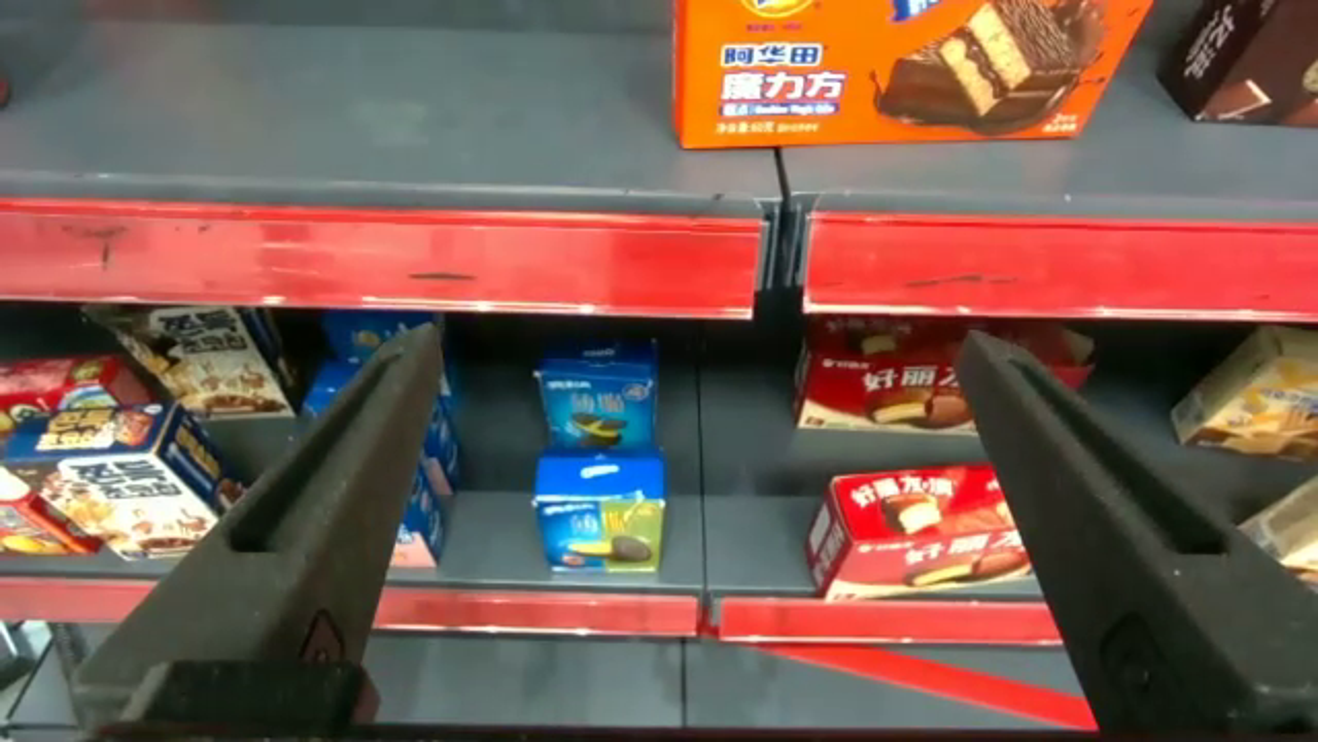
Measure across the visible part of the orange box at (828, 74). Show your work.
Physical size ≈ 18.2 cm
Opposite edges: (676, 74), (1111, 74)
Size in pixels = 1111 - 676 = 435 px
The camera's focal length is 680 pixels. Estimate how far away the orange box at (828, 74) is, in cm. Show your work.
Distance from the camera = focal length × physical size / size in pixels = 680 × 18.2 / 435 = 28.5 cm
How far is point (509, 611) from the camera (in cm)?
59.1
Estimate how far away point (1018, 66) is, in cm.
27.3
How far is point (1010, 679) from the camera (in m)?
0.883
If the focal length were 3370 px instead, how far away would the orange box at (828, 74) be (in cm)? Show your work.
Distance from the camera = focal length × physical size / size in pixels = 3370 × 18.2 / 435 = 141.0 cm
